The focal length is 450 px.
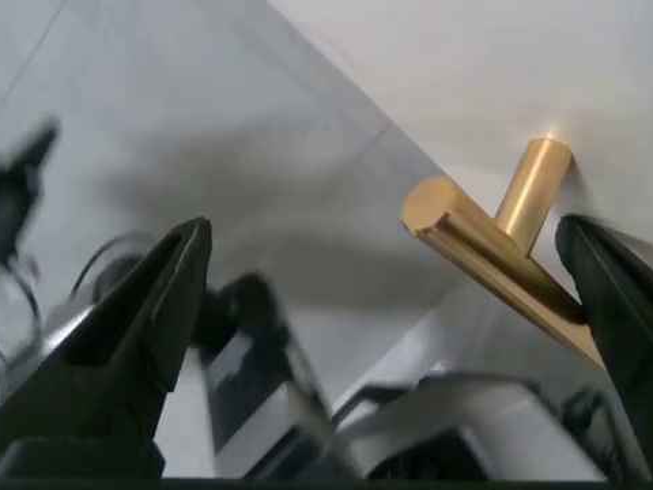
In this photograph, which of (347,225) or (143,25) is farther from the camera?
(347,225)

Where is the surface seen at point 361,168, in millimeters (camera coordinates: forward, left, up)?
(650, -52, 112)

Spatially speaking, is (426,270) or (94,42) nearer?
(94,42)

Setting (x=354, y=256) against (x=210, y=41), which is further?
(x=354, y=256)

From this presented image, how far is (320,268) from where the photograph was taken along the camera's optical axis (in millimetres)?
764

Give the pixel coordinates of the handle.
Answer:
(490, 259)

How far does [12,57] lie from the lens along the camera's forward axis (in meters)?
0.494

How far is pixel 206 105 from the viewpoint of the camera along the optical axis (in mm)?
557

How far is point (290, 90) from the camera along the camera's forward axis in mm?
563

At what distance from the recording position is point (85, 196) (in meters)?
0.607

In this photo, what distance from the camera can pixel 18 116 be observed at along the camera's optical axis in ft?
1.740

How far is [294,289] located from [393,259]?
0.593ft

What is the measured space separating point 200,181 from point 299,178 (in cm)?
13.7

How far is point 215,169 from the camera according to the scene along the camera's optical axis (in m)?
0.613

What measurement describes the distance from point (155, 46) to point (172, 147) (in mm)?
124

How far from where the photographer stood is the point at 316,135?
0.606m

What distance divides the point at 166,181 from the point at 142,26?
0.195m

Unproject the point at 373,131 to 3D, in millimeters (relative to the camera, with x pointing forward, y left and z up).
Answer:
(616, -66, 158)
